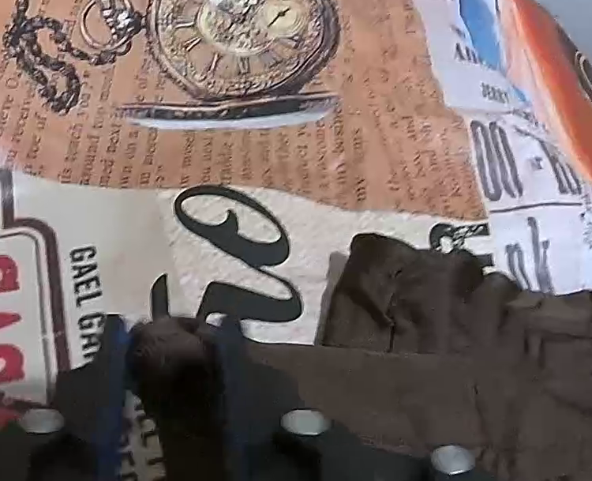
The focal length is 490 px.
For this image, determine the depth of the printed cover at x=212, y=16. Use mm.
305 mm
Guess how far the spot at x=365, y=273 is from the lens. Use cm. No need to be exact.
20 cm
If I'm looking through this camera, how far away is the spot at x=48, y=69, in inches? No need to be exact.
10 in
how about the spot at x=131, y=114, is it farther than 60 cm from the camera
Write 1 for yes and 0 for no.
0
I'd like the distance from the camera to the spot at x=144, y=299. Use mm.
210 mm
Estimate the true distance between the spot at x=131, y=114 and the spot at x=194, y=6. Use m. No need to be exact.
0.10 m
